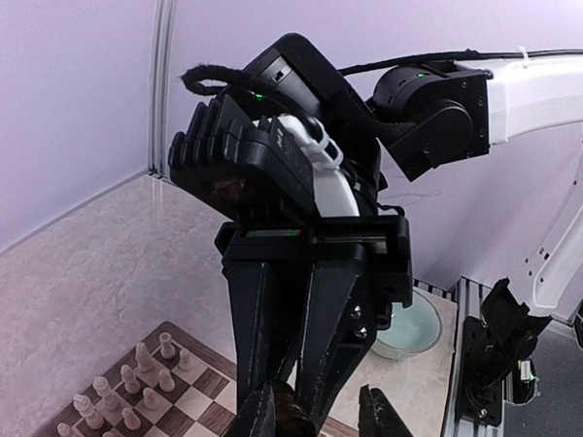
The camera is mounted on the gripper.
Query: Find: distance between gripper tips and the square wooden chessboard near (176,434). In centimeters, please. Tell me briefly.
Result: 26.7 centimeters away.
